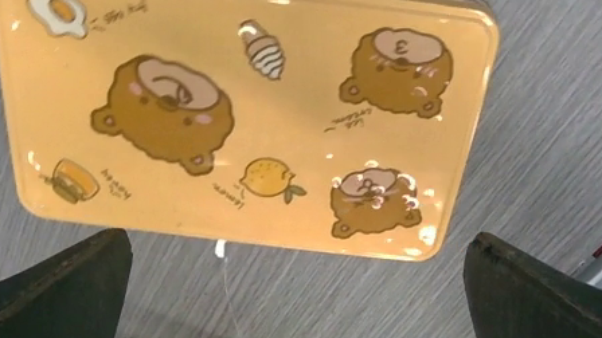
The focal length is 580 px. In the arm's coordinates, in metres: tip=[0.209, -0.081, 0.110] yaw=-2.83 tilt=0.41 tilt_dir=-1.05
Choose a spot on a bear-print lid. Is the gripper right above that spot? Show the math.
Bear-print lid: pixel (245, 97)
Spot straight below the gripper: (314, 111)
Gap right in the image ~ -0.028 m
Gap up in the image ~ 0.006 m
Image right, in the arm's axes = (cos(yaw), sin(yaw)) = (cos(-2.83), sin(-2.83)) = (-0.952, -0.307)
Image up, in the arm's axes = (-sin(yaw), cos(yaw)) = (0.307, -0.952)
Move = gap right * image right + gap up * image up = -0.028 * (-0.952, -0.307) + 0.006 * (0.307, -0.952) = (0.028, 0.003) m
Goal = tip + move = (0.209, -0.081) + (0.028, 0.003) = (0.237, -0.078) m
Length of the move = sqrt(0.028**2 + 0.003**2) = 0.028 m
Lined up (within 0.02 m)? 0.028 >= 0.02, so no
